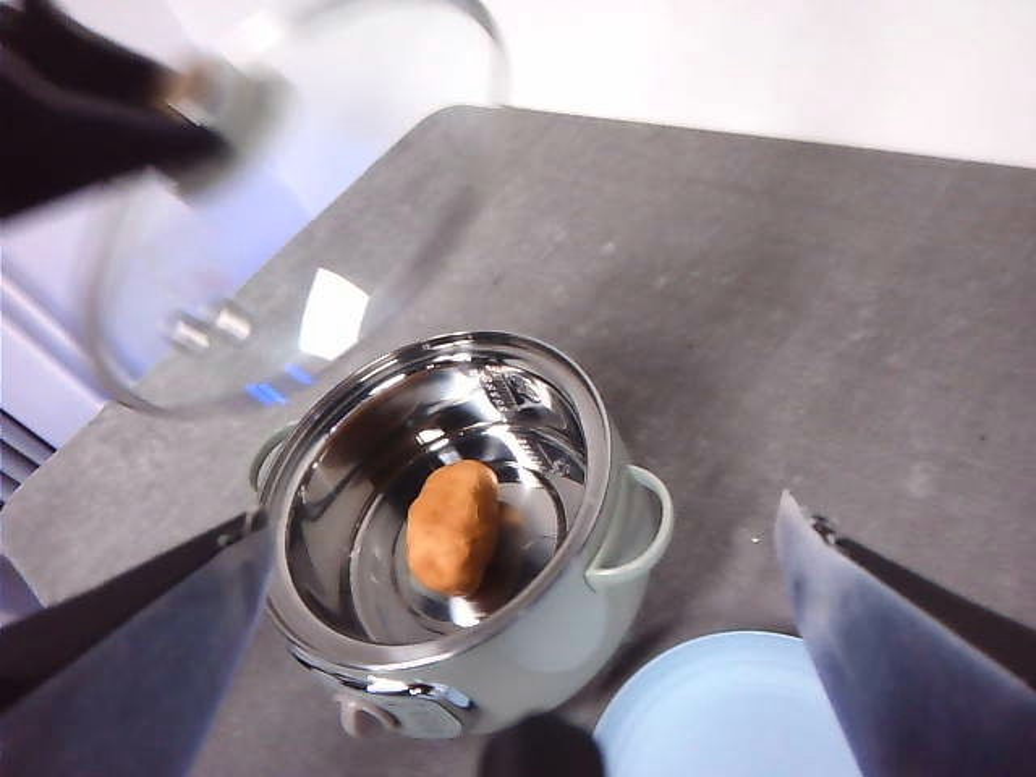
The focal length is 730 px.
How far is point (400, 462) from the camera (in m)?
0.555
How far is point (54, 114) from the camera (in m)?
0.204
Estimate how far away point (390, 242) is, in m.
0.876
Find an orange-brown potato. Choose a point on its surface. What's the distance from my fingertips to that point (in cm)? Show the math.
Where the fingertips would meet: pixel (530, 527), depth ~ 13.4 cm
Orange-brown potato: pixel (452, 528), depth ~ 45.9 cm
Forward = object depth - fingertip depth = 45.9 - 13.4 = 32.5 cm
Right of the fingertips ~ -4.9 cm
Down from the fingertips ~ 6.4 cm
Distance = sqrt(forward**2 + right**2 + down**2) = sqrt(32.5**2 + (-4.9)**2 + 6.4**2) = 33.5 cm
